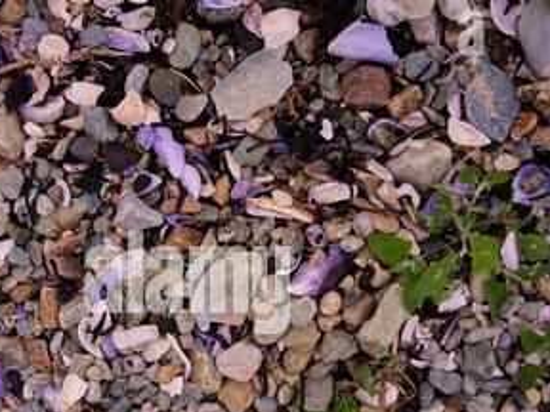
Prompt: What depth would a depth sensor at the camera report for the small stone @ [253, 86], in inches? Format: JSON
Response: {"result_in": 27.7}

Prompt: I'd like the distance from the camera to the small green plant @ [466, 245]. Give it in inches. Format: JSON
Response: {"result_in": 27.6}

Prompt: i need the depth for the brown pebble @ [365, 88]
Give it in inches. Format: JSON
Response: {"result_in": 27.6}

Prompt: From this vantage point, how far off is the green leaf @ [426, 283], in inches? Format: JSON
Response: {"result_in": 27.3}

Prompt: Camera-to-point [497, 149] range, in inches? Format: JSON
Response: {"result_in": 27.7}

